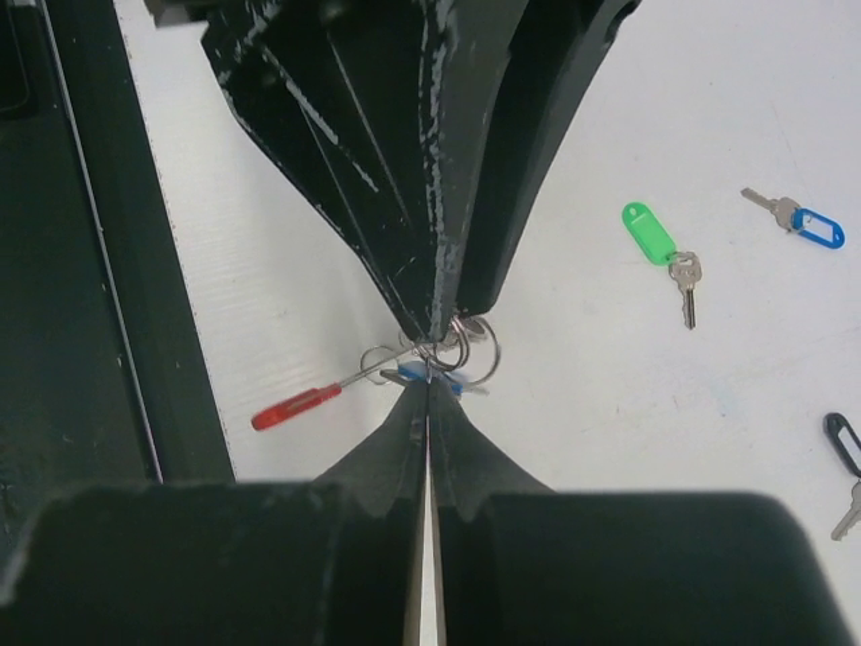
Prompt: Which thirds line could the green key at (x=653, y=238) reach without crossing the centre of the frame: right or left?
Response: right

Prompt: Which vertical rule-of-thirds line is the green key at (x=653, y=238) nearer to: right or left?
Response: right

